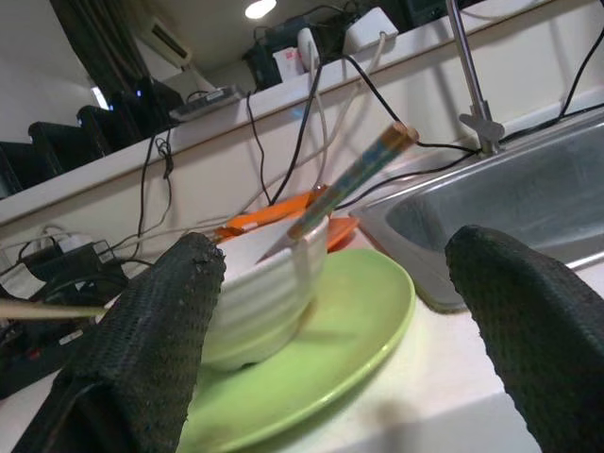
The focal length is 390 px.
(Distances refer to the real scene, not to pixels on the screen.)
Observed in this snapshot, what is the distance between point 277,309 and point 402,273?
95 mm

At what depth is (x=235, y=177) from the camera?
0.704 m

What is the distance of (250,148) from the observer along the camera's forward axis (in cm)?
69.2

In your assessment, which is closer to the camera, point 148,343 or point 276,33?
point 148,343

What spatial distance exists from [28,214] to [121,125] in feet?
0.797

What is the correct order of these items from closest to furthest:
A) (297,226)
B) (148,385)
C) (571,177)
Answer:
1. (148,385)
2. (297,226)
3. (571,177)

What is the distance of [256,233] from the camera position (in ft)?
1.172

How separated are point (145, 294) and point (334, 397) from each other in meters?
0.128

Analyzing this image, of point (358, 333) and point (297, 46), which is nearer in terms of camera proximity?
point (358, 333)

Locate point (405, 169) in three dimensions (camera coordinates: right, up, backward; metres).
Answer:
(0.184, 0.108, -0.699)

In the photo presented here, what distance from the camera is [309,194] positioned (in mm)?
581

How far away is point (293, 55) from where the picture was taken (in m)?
0.701

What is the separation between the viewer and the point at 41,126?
71.3 centimetres

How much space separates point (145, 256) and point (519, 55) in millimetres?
767

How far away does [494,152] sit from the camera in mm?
639

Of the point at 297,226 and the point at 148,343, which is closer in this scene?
the point at 148,343

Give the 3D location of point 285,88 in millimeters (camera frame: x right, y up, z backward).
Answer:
(-33, 238, -648)

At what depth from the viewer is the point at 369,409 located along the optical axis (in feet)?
0.580

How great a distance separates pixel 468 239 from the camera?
9.5 cm

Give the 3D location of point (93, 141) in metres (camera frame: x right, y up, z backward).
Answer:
(-0.407, 0.169, -0.733)

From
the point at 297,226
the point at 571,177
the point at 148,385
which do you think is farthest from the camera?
the point at 571,177

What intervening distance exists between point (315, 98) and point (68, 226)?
527 millimetres

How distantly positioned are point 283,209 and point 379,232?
0.180 m
